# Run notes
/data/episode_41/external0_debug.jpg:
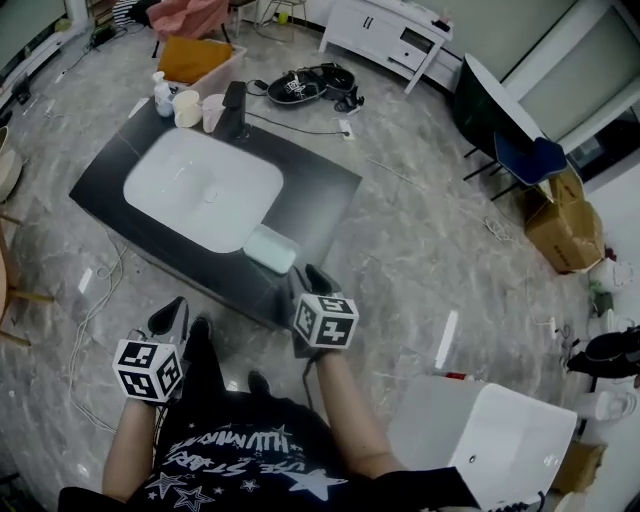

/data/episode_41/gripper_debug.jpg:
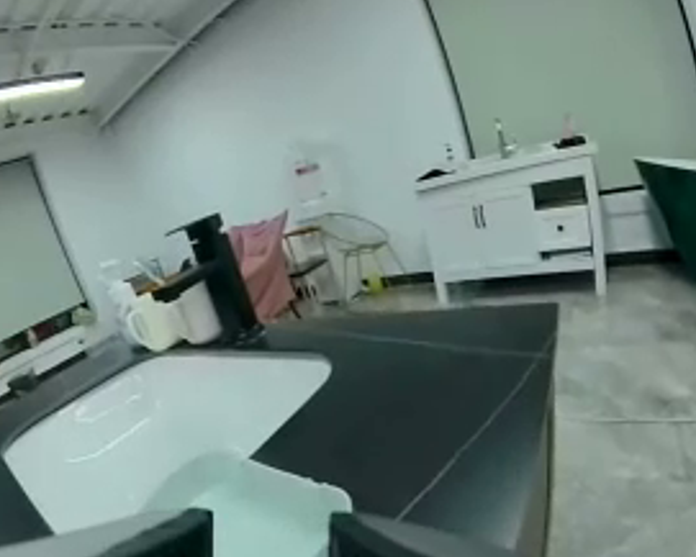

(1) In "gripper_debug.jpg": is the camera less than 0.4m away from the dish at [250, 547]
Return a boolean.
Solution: True
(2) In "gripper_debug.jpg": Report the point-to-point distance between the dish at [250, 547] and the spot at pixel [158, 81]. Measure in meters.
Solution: 4.75m.
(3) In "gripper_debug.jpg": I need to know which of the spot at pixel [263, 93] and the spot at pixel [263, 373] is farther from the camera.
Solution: The spot at pixel [263, 93].
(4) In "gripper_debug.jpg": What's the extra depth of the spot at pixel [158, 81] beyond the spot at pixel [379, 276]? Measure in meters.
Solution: 0.55m.
